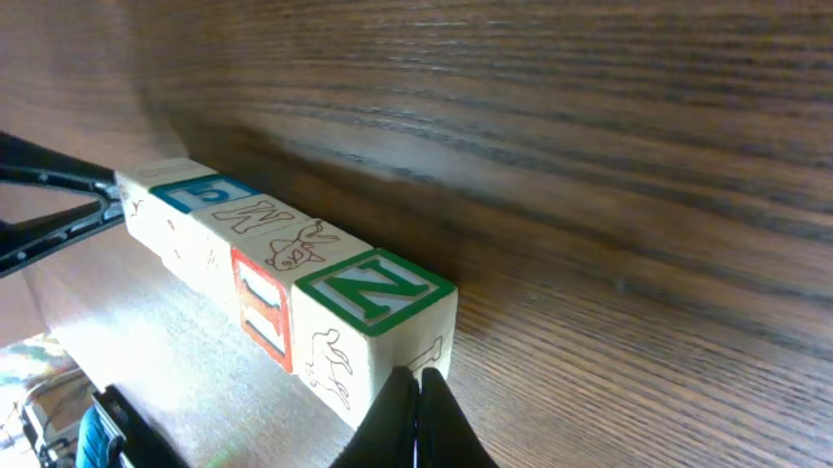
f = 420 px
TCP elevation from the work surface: 0.03 metres
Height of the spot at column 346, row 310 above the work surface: 0.03 metres
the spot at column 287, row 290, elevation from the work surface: 0.03 metres
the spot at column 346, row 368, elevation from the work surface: 0.04 metres
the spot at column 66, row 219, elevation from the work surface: 0.05 metres
